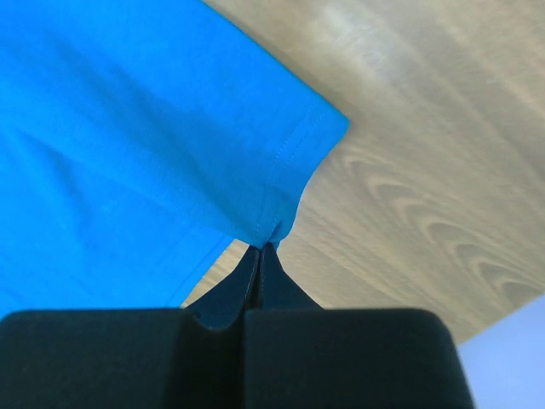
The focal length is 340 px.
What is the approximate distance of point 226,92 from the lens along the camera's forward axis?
0.173m

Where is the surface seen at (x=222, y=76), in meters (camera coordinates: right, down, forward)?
(-0.026, -0.066, 0.168)

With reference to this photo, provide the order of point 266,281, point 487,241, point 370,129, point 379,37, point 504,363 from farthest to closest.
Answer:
point 504,363 → point 487,241 → point 370,129 → point 379,37 → point 266,281

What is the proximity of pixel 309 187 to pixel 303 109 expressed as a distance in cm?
4.7

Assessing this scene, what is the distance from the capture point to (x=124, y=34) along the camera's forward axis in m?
0.160

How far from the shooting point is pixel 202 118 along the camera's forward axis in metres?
0.180

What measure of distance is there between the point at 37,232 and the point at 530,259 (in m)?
0.329

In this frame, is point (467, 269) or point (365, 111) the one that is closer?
point (365, 111)

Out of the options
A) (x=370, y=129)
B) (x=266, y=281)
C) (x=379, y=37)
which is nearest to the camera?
(x=266, y=281)

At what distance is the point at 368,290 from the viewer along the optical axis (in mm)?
239

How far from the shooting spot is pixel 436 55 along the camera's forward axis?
6.39 inches

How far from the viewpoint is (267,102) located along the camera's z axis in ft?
0.571

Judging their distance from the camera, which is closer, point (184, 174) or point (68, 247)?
point (184, 174)

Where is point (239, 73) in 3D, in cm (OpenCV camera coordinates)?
(-1.7, -6.6, 16.7)

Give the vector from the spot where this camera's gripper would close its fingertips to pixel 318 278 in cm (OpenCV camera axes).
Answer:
(3.6, 3.0, 8.5)

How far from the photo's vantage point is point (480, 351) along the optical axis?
0.261m

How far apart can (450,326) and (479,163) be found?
13.6 cm

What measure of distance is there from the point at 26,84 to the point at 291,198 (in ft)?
0.498

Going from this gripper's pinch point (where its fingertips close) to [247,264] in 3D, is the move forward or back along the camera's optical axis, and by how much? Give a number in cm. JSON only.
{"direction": "back", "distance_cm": 3.1}

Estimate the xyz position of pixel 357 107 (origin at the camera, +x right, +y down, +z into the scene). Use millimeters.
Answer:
(43, -52, 176)

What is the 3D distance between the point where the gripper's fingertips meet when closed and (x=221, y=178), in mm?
63

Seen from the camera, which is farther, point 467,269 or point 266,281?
point 467,269

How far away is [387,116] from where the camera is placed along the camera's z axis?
6.99 inches

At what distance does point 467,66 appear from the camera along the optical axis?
16.4 cm

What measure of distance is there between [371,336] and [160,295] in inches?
9.48

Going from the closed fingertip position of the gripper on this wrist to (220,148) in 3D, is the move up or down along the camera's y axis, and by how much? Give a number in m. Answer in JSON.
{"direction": "up", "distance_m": 0.052}

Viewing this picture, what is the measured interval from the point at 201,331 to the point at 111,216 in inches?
7.75
